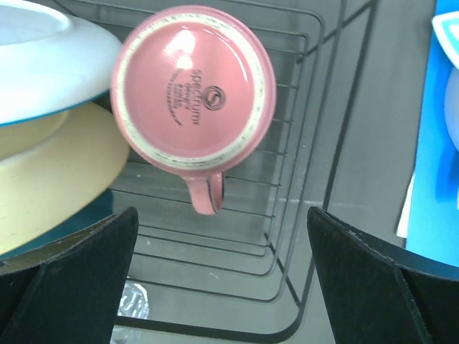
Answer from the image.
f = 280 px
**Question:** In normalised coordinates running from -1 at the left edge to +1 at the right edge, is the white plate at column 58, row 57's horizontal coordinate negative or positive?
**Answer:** Negative

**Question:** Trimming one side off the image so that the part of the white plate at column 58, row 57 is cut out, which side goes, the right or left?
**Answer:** Left

